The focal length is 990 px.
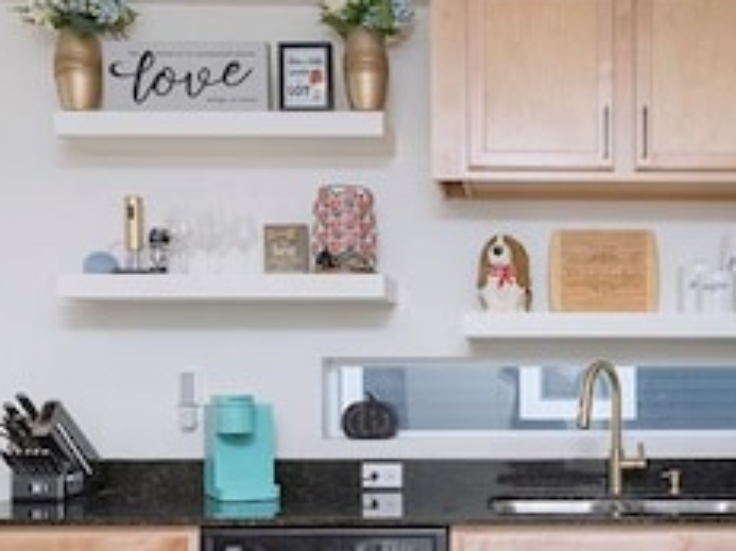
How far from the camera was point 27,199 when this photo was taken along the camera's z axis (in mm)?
3391

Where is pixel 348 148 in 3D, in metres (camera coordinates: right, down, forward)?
(-0.05, -0.39, 3.25)

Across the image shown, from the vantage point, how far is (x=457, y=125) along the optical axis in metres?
2.89

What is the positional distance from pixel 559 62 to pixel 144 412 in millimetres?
1701

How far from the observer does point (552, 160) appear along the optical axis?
286cm

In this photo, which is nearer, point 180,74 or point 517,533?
point 517,533

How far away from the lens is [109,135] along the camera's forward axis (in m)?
3.16

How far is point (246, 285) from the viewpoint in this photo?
302cm

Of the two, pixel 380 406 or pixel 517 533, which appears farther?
pixel 380 406

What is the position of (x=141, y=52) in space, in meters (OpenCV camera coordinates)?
(-0.69, -0.68, 3.33)

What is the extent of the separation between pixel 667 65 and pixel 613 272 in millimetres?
651

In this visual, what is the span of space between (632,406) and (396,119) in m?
1.20

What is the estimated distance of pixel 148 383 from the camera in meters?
3.29

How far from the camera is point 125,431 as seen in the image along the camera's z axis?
3281 millimetres

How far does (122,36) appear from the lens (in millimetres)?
3337

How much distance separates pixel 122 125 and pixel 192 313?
1.99ft

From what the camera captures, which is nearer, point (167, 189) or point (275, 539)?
point (275, 539)

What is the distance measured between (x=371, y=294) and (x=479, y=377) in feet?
1.62

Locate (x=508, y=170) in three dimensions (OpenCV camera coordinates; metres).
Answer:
(0.41, -0.30, 2.87)

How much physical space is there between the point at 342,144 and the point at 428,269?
0.47 metres

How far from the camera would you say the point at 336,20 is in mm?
3035
